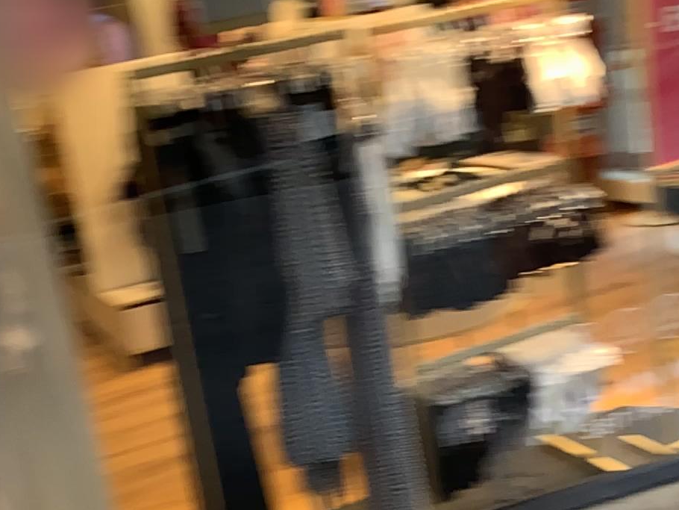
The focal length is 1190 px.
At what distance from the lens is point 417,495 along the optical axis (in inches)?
128

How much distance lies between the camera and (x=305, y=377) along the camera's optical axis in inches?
121

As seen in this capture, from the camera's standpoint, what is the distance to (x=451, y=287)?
320 centimetres

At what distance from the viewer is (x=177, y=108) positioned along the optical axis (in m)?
2.84

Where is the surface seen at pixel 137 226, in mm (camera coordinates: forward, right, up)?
(2802, -477, 67)

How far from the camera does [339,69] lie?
301 cm

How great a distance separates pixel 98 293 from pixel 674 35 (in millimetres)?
1803

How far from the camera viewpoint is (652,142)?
11.4 ft

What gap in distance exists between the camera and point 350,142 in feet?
9.86

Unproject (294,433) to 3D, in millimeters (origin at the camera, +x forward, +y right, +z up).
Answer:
(3115, -120, -472)

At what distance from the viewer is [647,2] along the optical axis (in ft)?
11.2

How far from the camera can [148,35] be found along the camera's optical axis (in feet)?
9.46

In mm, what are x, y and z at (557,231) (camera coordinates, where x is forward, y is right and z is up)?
(3309, 603, 63)
